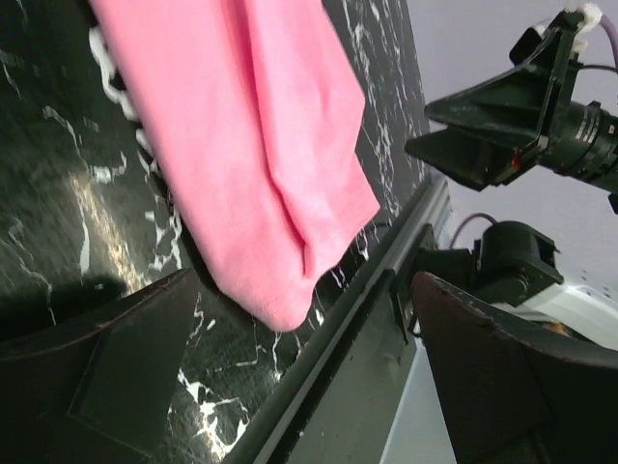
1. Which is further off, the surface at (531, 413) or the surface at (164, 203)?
the surface at (164, 203)
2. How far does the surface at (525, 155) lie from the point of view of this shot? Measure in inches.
11.7 inches
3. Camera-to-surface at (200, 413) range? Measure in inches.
7.0 inches
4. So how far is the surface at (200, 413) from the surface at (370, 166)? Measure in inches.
11.5 inches
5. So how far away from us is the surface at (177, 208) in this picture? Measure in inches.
7.0 inches
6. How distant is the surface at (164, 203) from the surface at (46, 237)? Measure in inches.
2.0 inches
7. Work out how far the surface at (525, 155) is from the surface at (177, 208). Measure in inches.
10.6 inches
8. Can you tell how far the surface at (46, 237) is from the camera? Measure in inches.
5.1 inches
